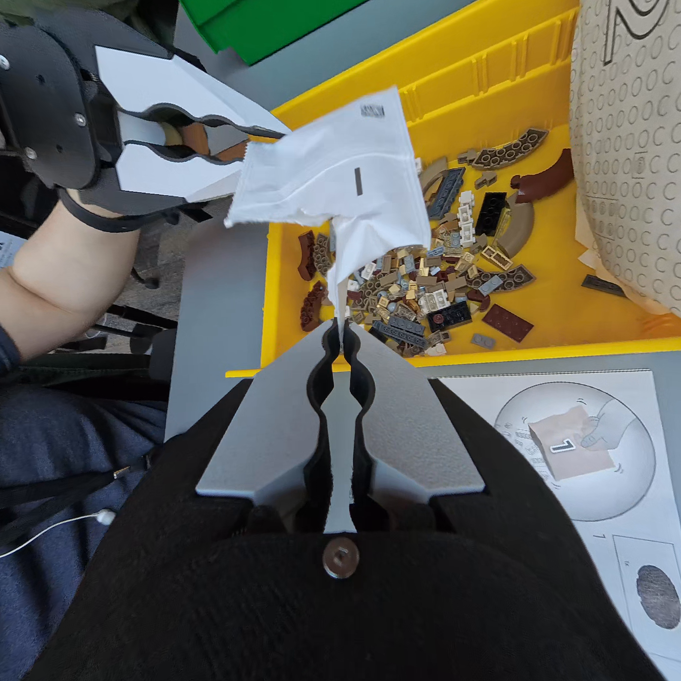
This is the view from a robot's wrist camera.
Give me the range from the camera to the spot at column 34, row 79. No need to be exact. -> 17cm
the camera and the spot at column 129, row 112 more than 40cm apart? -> no
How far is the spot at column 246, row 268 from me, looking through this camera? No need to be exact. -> 38cm
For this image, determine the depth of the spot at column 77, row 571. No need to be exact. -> 30cm
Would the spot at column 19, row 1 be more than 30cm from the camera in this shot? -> yes
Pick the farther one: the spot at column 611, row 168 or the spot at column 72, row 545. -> the spot at column 72, row 545
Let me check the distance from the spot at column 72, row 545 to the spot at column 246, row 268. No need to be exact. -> 34cm
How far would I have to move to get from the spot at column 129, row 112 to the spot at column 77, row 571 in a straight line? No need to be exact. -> 41cm
